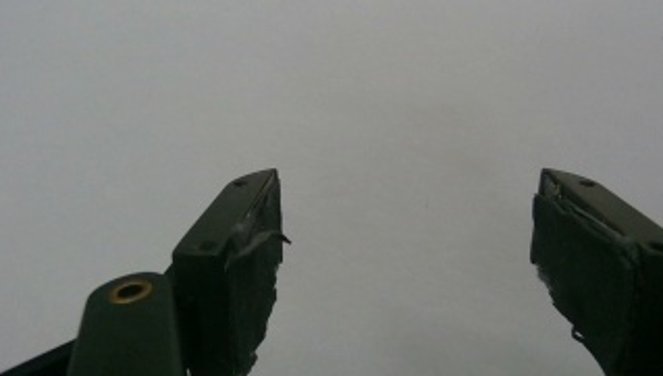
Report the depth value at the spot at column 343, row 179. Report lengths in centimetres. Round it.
About 20 centimeters.
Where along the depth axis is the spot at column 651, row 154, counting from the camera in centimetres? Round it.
About 18 centimeters.
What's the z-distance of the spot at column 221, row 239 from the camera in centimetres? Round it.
About 7 centimeters.
